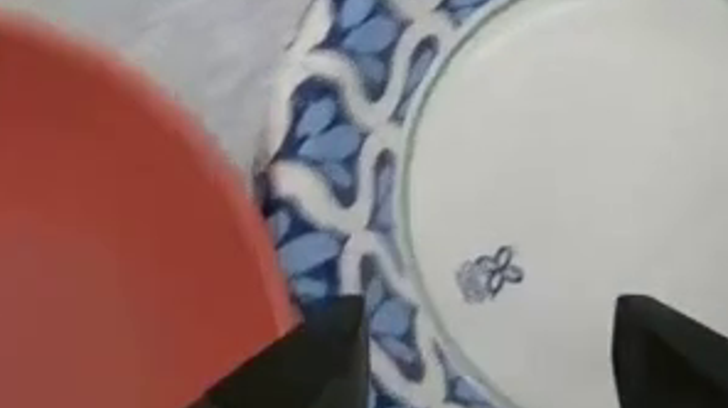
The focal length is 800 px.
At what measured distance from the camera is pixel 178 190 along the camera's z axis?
17.4 cm

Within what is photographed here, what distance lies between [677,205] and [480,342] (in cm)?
7.6

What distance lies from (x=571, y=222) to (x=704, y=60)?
0.203 ft

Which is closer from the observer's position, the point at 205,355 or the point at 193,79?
the point at 205,355

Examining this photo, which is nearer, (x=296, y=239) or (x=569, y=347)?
(x=296, y=239)

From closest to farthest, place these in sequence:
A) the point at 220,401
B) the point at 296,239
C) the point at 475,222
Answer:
the point at 220,401 → the point at 296,239 → the point at 475,222

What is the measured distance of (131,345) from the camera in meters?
0.20

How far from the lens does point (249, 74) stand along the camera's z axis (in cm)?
24.8

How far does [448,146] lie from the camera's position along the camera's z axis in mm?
217

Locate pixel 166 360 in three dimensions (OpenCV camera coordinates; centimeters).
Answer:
(-4.6, 3.7, 19.1)

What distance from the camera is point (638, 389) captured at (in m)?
0.09

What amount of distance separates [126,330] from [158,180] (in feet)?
0.14

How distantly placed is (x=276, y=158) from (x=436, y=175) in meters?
0.06

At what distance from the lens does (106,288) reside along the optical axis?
0.649 feet

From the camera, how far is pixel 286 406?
2.90 inches

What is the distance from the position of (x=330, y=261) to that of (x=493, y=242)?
59 mm

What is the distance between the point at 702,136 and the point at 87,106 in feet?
0.56

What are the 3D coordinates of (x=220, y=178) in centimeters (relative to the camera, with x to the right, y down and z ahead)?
(-2.8, -0.5, 16.1)

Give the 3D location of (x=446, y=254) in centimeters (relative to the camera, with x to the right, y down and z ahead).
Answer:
(2.2, 1.3, 20.9)

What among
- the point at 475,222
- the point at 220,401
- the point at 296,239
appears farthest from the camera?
the point at 475,222

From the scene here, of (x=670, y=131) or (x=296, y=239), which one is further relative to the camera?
(x=670, y=131)

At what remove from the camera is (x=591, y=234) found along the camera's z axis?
224mm

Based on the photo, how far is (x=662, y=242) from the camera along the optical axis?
0.23 metres
